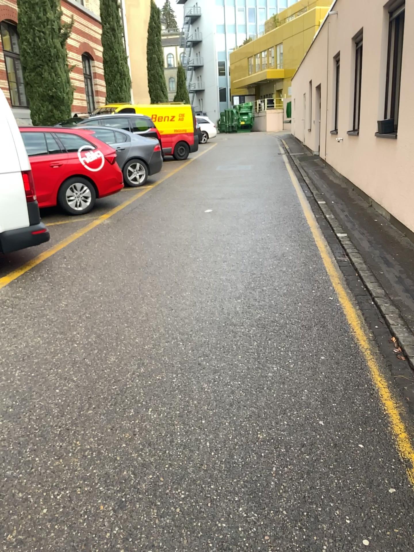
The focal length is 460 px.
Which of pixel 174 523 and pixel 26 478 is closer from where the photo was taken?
pixel 174 523

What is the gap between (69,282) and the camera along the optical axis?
176 inches

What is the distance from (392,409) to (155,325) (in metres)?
1.78

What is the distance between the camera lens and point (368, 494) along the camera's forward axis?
194 cm

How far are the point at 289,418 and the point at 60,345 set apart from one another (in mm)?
1733

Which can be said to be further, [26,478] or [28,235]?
[28,235]

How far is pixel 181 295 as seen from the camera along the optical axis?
4086 mm

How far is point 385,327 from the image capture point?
3.40 meters

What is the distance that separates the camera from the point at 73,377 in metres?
2.88

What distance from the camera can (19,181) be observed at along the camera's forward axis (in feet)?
15.3

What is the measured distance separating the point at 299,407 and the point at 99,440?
1.08m

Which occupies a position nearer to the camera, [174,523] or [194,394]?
[174,523]

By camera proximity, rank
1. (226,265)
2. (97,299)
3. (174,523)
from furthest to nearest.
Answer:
(226,265), (97,299), (174,523)

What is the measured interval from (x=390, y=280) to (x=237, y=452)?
2.50 metres

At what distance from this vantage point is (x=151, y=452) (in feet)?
7.25

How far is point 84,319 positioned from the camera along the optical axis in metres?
3.69

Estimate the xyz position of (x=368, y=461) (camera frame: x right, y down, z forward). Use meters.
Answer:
(0.75, 0.89, 2.12)

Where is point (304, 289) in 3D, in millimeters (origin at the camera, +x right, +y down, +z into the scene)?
(896, 174, 4195)

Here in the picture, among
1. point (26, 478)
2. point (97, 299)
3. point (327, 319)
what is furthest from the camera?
point (97, 299)

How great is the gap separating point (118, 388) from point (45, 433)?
50cm

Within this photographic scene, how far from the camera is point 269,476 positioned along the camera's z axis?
80.4 inches

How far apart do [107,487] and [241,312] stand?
197cm

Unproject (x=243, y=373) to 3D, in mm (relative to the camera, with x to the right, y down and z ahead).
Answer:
(236, 646, 2877)
